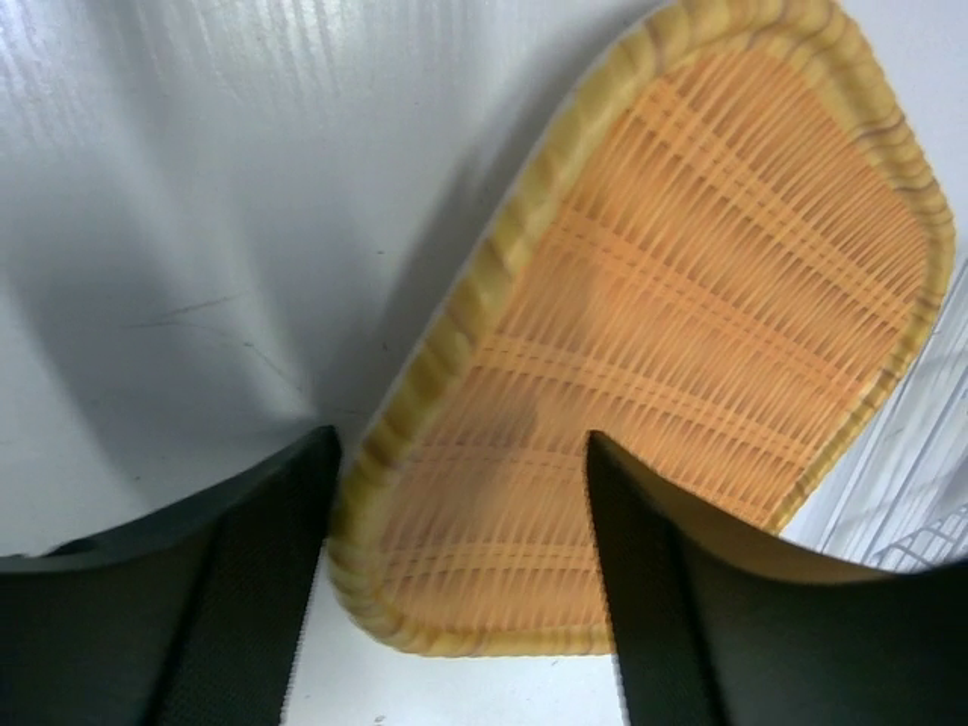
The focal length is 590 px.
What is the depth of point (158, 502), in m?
0.138
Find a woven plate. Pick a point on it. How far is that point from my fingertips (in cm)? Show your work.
Where the fingertips would meet: pixel (458, 437), depth ≈ 14.9 cm
Woven plate: pixel (704, 280), depth ≈ 16.1 cm
Forward = object depth - fingertip depth = 16.1 - 14.9 = 1.2 cm
Right of the fingertips ≈ 6.7 cm
Down from the fingertips ≈ -4.1 cm
Straight-line distance = √(forward² + right² + down²) = √(1.2² + 6.7² + (-4.1)²) = 7.9 cm
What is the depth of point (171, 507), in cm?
9.2
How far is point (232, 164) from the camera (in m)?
0.111
